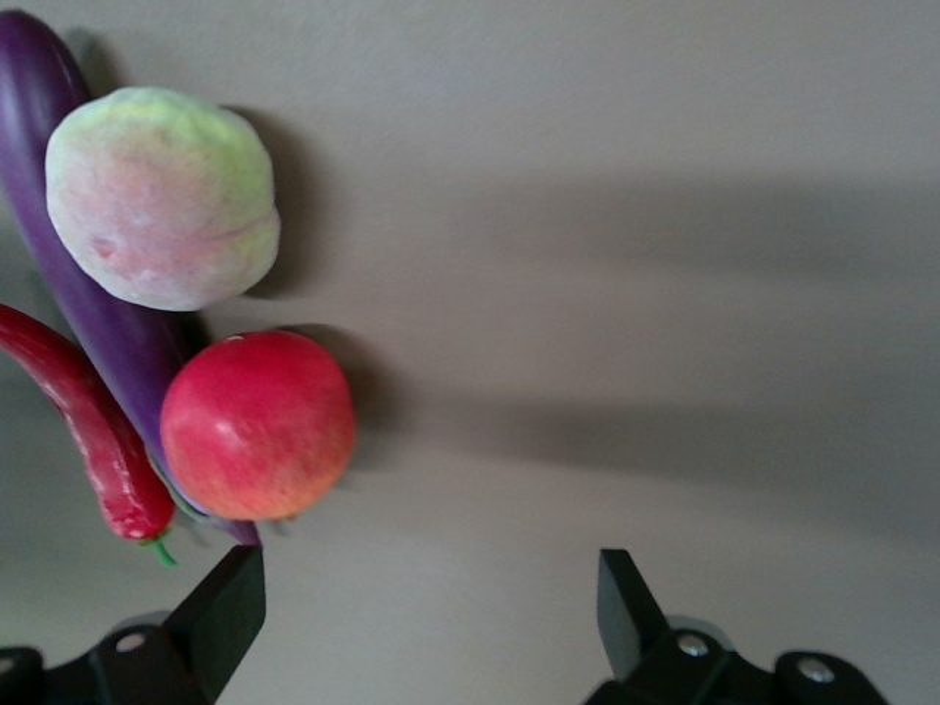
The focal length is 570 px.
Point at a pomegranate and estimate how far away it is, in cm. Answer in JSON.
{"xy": [257, 425], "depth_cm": 21.1}
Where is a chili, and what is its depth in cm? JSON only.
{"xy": [88, 426], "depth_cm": 28.1}
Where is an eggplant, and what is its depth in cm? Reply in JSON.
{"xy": [88, 294], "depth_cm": 23.0}
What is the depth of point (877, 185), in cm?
19.8
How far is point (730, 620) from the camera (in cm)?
28.4
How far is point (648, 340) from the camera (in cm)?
23.5
